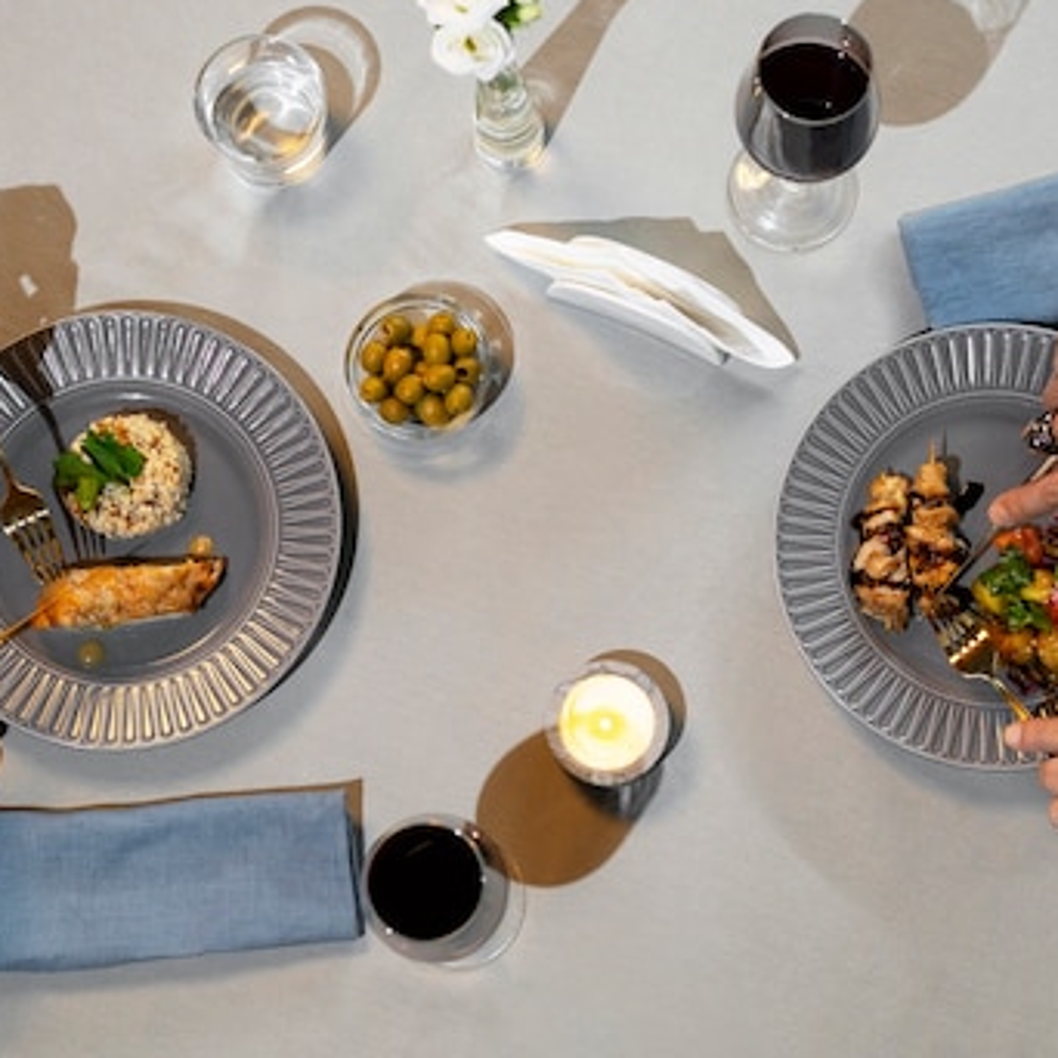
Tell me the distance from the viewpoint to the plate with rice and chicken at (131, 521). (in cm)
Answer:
~139.2 centimeters
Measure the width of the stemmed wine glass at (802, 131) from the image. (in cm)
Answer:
~7.6 centimeters
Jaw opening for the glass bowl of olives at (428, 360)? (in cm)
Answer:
~10.1 centimeters
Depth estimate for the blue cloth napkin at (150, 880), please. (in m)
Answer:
~1.366 meters
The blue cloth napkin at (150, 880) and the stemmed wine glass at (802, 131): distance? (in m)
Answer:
~0.571 meters
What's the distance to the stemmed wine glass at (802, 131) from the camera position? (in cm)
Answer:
~130.3 centimeters
